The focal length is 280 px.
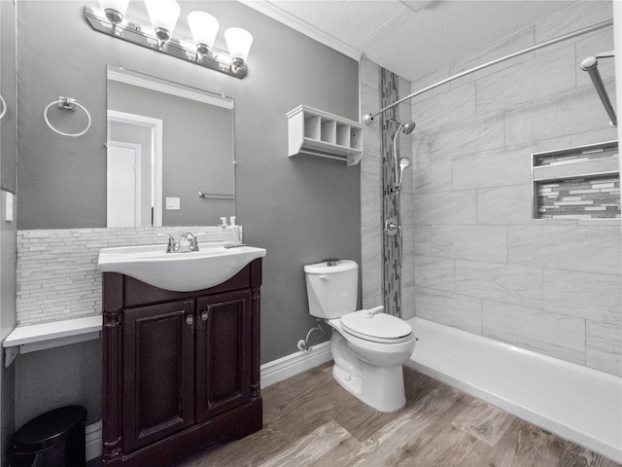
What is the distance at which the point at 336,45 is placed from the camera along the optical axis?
6.86 feet

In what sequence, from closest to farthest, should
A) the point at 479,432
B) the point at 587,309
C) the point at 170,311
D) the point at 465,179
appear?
the point at 170,311
the point at 479,432
the point at 587,309
the point at 465,179

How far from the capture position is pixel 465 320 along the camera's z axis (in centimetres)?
238

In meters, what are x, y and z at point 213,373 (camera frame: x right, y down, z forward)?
(-0.44, 0.63, 1.25)

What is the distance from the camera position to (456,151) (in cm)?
241

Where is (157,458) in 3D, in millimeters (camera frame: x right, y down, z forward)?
(-620, 911, 1123)

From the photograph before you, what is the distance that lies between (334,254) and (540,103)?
5.91ft

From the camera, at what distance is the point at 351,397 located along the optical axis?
1.67m

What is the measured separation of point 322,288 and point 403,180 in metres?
1.44

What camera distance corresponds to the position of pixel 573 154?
1858mm

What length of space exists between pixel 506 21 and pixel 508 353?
2.38 meters

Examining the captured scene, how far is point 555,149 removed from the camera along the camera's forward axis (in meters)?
1.89

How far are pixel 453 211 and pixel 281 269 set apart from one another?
163 cm

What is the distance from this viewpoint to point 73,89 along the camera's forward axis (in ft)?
3.99

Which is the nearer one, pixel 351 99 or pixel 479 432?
pixel 479 432

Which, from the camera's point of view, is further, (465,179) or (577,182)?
(465,179)

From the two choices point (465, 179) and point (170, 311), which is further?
point (465, 179)

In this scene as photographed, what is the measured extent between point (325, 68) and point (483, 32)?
1.19m

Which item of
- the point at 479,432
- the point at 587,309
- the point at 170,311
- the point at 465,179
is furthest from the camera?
the point at 465,179

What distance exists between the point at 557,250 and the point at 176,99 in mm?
2580

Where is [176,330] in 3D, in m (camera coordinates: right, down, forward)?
(-0.56, 0.40, 1.16)

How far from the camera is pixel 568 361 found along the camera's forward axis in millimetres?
1862

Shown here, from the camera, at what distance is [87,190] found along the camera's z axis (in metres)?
1.25
